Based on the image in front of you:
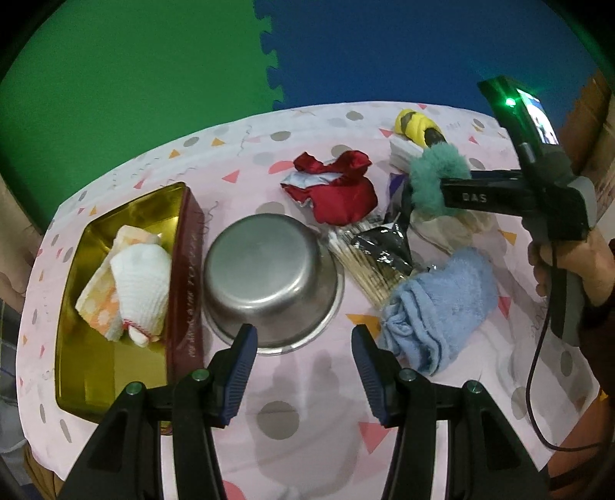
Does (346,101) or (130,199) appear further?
(346,101)

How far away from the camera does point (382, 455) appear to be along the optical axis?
12.2 centimetres

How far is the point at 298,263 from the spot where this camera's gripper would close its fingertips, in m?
0.049

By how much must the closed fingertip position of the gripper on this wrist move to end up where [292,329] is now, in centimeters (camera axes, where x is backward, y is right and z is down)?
(-3.8, -0.8, 1.2)

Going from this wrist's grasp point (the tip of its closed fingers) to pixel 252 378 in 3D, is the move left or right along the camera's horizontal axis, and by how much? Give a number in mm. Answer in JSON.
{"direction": "left", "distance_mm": 39}

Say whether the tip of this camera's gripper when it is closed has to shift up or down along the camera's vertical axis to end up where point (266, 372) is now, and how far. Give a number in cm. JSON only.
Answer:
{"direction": "down", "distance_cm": 4.7}

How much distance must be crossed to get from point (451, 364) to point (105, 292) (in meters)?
0.324

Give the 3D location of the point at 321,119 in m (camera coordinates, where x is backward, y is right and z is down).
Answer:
(-0.340, 0.031, -0.243)

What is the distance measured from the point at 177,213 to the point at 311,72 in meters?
0.337

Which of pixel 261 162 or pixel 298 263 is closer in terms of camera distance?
pixel 298 263

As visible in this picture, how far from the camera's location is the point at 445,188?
0.158 meters

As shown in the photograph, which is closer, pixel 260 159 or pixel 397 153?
pixel 397 153

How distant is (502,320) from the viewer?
6.31 inches

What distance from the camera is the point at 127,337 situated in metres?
0.186

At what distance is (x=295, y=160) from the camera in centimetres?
25.3

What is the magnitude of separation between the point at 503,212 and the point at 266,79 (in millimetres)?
417

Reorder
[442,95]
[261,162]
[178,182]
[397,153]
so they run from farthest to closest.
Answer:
[442,95]
[261,162]
[397,153]
[178,182]

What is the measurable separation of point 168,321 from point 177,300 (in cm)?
2.0

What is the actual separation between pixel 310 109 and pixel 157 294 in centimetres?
38.6

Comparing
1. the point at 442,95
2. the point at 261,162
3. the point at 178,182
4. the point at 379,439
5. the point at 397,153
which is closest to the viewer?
the point at 379,439

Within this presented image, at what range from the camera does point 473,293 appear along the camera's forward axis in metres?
0.148

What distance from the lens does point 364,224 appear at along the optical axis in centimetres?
20.1

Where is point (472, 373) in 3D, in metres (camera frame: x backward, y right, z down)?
(-0.144, 0.140, 0.090)

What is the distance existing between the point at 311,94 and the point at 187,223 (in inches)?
13.64

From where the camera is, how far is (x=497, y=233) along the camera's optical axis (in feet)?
0.684

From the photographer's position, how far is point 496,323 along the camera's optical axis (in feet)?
0.527

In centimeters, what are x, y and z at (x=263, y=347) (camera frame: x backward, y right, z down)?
(-17.4, -3.1, 6.3)
